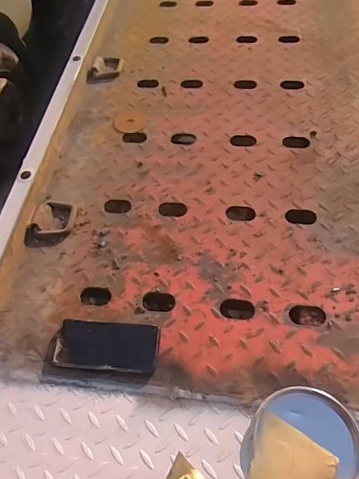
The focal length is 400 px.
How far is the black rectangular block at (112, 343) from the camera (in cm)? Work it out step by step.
Endpoints: (55, 343), (158, 351)
Physical size: about 16.2 cm
Size in pixels = sqrt((158 - 55)^2 + (351 - 343)^2) = 103 px
Depth = focal length * physical size / size in pixels = 400 * 16.2 / 103 = 62.9 cm
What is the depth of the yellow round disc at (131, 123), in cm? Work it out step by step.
Endpoints: (113, 122), (146, 122)
Physical size: about 7.7 cm
Size in pixels = 146 - 113 = 33 px
Depth = focal length * physical size / size in pixels = 400 * 7.7 / 33 = 93.3 cm
